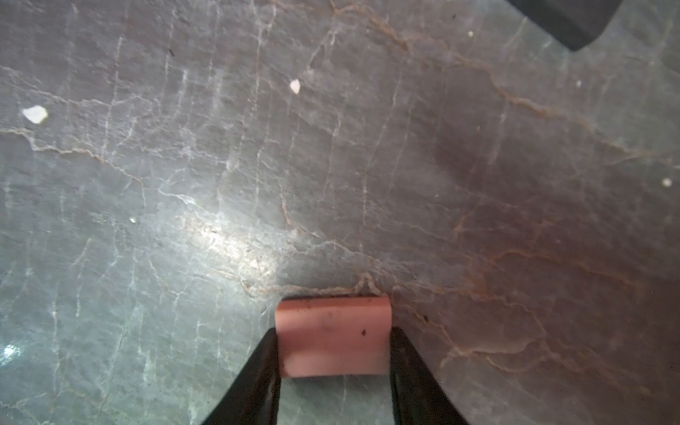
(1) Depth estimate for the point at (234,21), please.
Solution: Close to 3.6 in.
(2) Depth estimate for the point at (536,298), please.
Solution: Close to 3.9 in.
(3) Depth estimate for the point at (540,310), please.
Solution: Close to 3.9 in.
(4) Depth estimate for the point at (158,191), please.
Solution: Close to 3.7 in.
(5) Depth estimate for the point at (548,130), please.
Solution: Close to 3.7 in.
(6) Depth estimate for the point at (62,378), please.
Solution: Close to 3.9 in.
